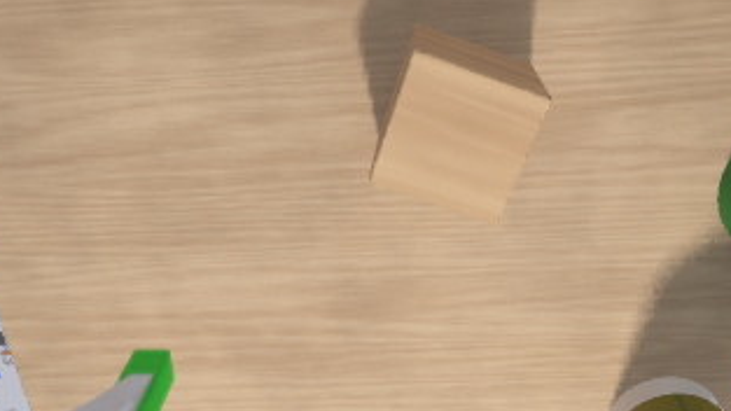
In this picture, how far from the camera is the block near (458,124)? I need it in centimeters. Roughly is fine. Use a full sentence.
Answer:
The distance from the camera to the block near (458,124) is 28 centimeters.
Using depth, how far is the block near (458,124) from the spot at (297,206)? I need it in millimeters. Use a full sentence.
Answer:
The direct distance between the block near (458,124) and the spot at (297,206) works out to 113 millimeters.
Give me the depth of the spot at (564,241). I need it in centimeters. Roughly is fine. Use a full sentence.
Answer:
In camera coordinates, the spot at (564,241) has a depth of 36 centimeters.
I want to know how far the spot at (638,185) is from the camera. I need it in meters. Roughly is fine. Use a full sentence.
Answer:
Looking through the camera, the spot at (638,185) is about 0.35 meters away.
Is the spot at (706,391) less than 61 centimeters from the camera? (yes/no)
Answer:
Yes.
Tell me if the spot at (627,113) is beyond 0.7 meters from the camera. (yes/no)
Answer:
No.
